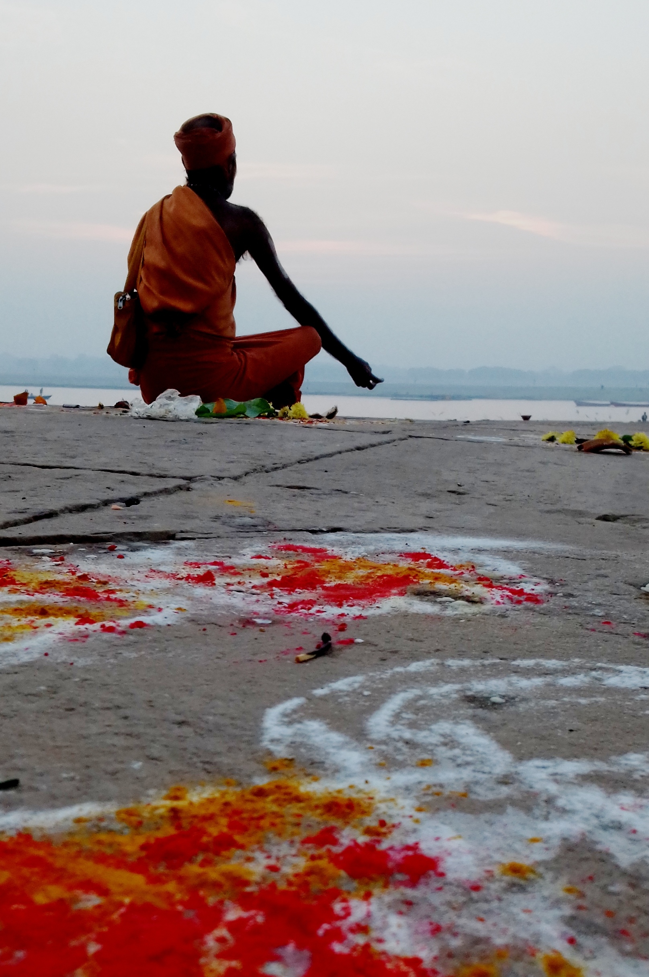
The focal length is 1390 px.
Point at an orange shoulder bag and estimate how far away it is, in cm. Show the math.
Pixel: (130, 314)
Edges: (126, 364), (142, 220)
Span in the image = sqrt((142 - 126)^2 + (364 - 220)^2) = 145 px
Real span: about 42.9 cm
Distance from the camera = focal length * real span / span in the image = 1390 * 42.9 / 145 = 411.2 cm
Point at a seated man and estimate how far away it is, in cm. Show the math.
Pixel: (208, 287)
Edges: (176, 135), (252, 396)
Span in the image = sqrt((252 - 176)^2 + (396 - 135)^2) = 272 px
Real span: about 80.4 cm
Distance from the camera = focal length * real span / span in the image = 1390 * 80.4 / 272 = 410.9 cm
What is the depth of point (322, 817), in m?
1.928
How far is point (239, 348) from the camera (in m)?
4.271
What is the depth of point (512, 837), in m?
1.915
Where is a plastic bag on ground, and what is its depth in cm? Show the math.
Pixel: (167, 407)
Edges: (131, 408), (199, 405)
Span in the image = sqrt((199 - 131)^2 + (408 - 405)^2) = 68 px
Real span: about 19.8 cm
Distance from the camera = focal length * real span / span in the image = 1390 * 19.8 / 68 = 404.7 cm
